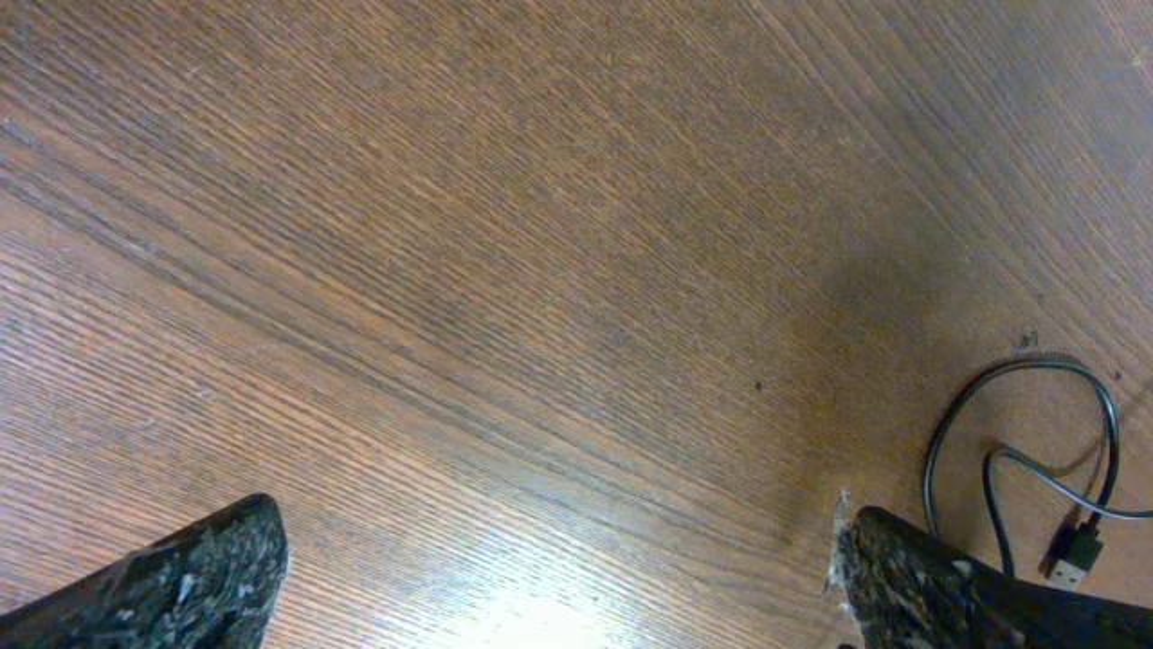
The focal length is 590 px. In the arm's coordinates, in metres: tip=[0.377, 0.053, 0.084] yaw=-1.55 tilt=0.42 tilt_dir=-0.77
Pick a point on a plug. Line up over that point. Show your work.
Plug: at (1074, 548)
Spot straight below the gripper: (483, 384)
Offset right in the image ≈ 0.292 m
Offset up in the image ≈ -0.106 m
Image right, in the arm's axes = (cos(yaw), sin(yaw)) = (cos(-1.55), sin(-1.55)) = (0.021, -1.000)
Image up, in the arm's axes = (-sin(yaw), cos(yaw)) = (1.000, 0.021)
Move = offset right * image right + offset up * image up = 0.292 * (0.021, -1.000) + (-0.106) * (1.000, 0.021) = (-0.100, -0.294) m
New position = tip + move = (0.377, 0.053) + (-0.100, -0.294) = (0.277, -0.241) m
Length of the move = sqrt((-0.100)^2 + (-0.294)^2) = 0.311 m
Lined up before the move (within 0.02 m)? 0.311 >= 0.02, so no
